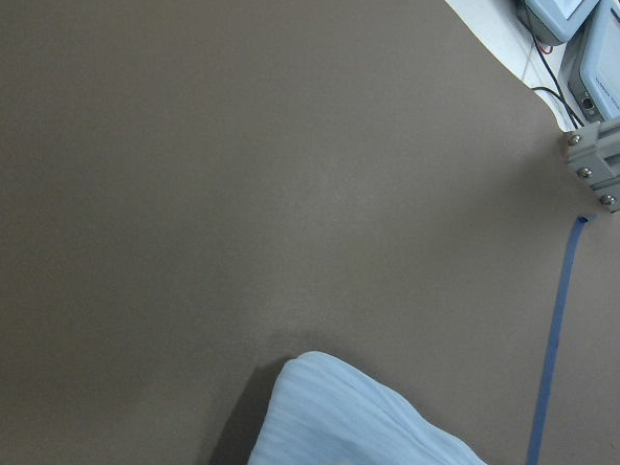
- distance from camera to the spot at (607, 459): 31.4 cm
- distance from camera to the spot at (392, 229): 25.8 cm
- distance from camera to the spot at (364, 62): 27.8 cm
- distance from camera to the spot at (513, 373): 28.2 cm
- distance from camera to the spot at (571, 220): 35.8 cm
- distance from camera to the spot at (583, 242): 36.1 cm
